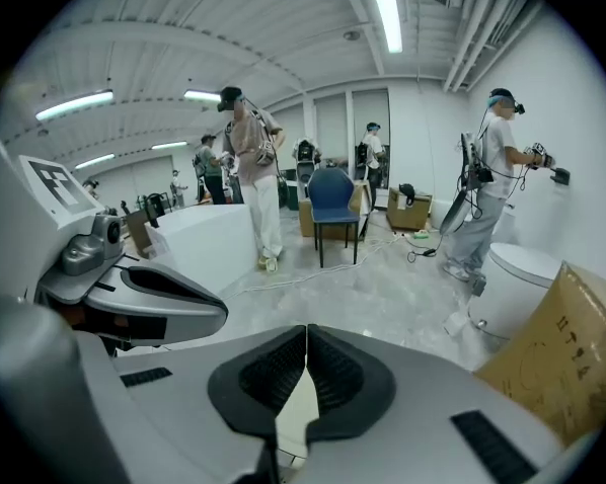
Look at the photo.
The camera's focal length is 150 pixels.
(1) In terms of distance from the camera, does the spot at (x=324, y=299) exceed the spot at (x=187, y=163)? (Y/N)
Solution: N
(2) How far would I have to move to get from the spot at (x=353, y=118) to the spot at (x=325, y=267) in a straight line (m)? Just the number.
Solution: 3.3
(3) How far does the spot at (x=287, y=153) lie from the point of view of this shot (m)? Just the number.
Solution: 3.8
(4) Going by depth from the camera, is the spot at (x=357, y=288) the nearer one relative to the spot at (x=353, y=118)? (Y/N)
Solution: Y
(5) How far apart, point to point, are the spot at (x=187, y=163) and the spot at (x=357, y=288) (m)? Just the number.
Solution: 6.9
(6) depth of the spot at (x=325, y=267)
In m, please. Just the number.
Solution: 1.3
